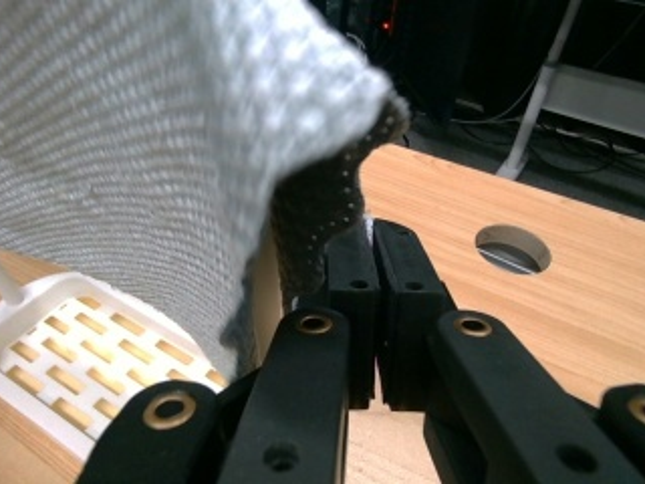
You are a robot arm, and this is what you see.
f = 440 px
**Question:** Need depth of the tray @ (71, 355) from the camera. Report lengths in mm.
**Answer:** 208 mm

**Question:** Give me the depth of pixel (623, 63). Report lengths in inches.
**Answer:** 55.2 in

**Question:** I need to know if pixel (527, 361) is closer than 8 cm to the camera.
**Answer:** Yes

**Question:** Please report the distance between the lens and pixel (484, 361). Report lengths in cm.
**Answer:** 6.2 cm

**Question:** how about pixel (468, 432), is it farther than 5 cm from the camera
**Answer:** Yes

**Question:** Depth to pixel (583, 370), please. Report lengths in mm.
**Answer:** 223 mm

